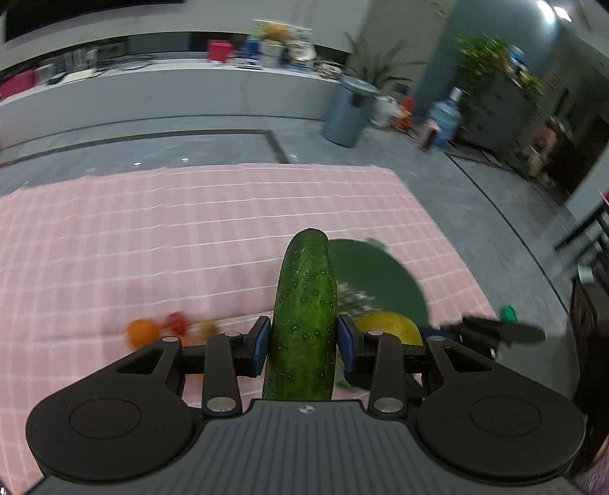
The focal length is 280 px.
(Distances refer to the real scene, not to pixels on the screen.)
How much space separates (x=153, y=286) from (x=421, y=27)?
7.881 feet

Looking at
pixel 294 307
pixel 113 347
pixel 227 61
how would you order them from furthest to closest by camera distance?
pixel 227 61, pixel 113 347, pixel 294 307

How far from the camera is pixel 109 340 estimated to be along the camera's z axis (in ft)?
0.899

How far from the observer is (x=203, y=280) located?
0.371m

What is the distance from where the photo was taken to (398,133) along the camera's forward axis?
207.2cm

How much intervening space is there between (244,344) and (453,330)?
0.625ft

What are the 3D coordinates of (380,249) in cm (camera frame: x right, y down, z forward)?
(10.3, -0.4, 38.4)

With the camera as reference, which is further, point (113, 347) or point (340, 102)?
point (340, 102)

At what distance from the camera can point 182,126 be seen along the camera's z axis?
4.408 feet

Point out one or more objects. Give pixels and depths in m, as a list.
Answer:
- pink checked cloth (152,236): 0.390 m
- dark green cucumber (305,301): 0.137 m
- colander (373,274): 0.405 m

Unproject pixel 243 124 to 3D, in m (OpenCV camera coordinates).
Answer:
(-0.364, -0.743, 1.502)

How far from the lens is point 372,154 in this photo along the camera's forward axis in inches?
65.31

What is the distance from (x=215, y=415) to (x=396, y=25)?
233.5 cm

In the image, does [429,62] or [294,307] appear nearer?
[294,307]

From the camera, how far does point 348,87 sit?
1.343m

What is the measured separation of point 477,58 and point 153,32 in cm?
246.5

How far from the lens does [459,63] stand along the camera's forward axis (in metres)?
1.846

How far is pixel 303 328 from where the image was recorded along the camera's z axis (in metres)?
0.128
